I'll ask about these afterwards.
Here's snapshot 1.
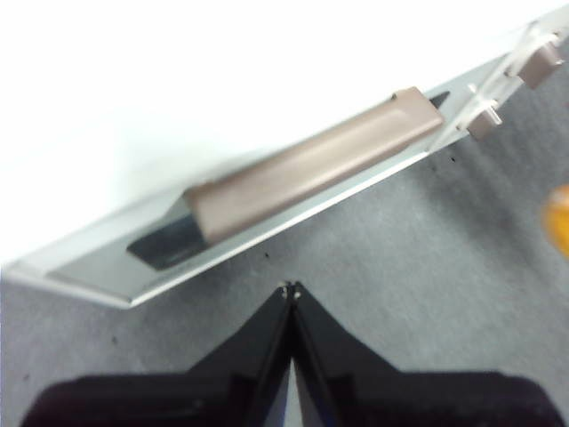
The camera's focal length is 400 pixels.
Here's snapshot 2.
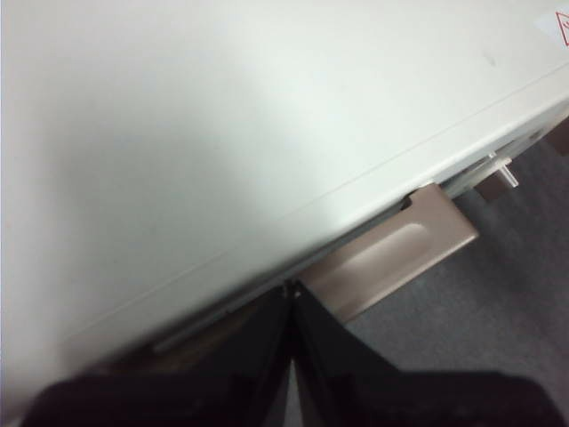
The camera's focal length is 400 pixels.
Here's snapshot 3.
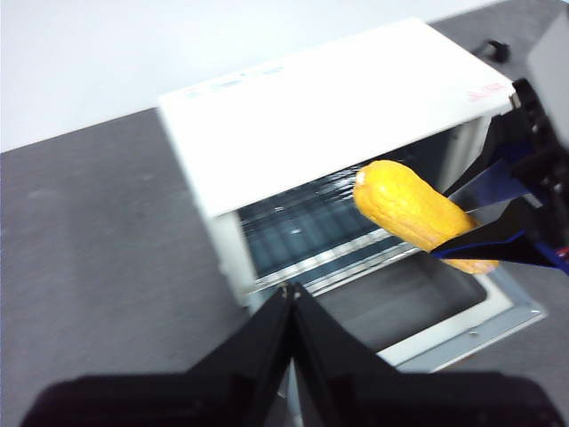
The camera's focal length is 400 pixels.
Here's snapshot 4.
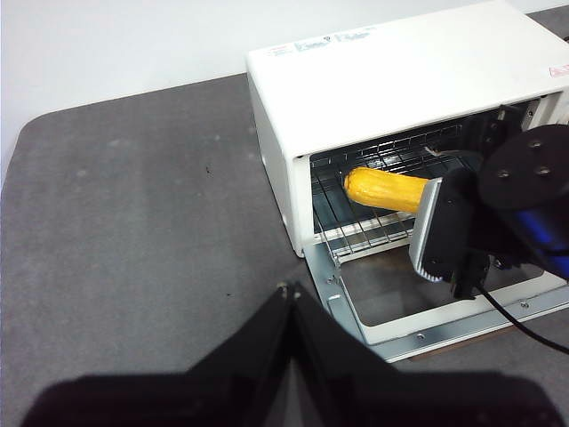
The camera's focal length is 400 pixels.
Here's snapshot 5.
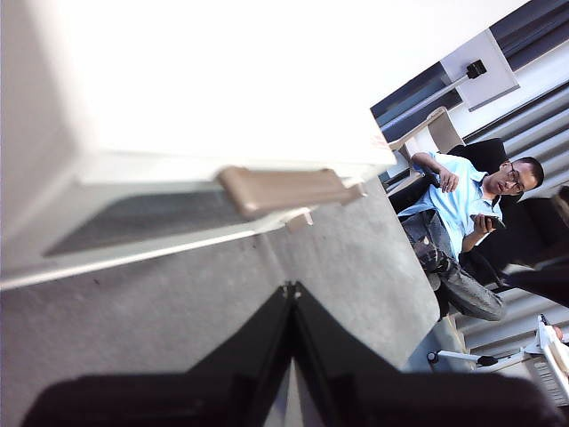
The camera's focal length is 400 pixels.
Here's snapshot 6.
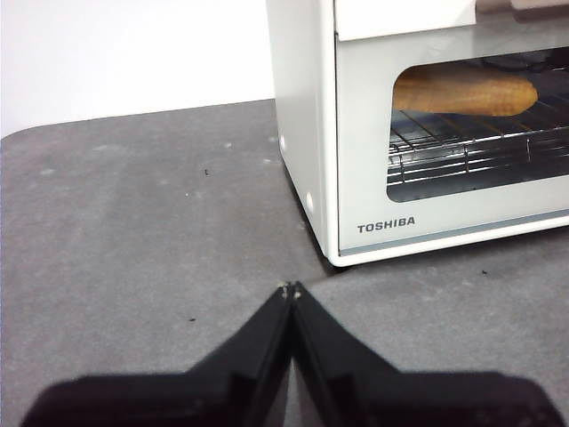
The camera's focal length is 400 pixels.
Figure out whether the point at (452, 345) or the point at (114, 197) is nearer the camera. the point at (452, 345)
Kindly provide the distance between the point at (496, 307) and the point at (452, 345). 4.9 cm
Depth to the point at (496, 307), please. 27.5 cm
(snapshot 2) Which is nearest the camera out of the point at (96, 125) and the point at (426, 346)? the point at (96, 125)
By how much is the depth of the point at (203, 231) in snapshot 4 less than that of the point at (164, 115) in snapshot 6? 10.5 cm
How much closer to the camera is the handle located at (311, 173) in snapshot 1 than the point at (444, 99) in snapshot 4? 21.1 cm
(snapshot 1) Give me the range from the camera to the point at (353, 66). 20.1 cm
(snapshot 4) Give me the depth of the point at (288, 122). 40.4 cm
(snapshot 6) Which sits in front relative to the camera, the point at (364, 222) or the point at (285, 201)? the point at (364, 222)
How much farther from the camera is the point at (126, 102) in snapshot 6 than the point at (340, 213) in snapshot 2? 56.0 cm
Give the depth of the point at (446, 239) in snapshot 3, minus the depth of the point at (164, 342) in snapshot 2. 17.7 cm
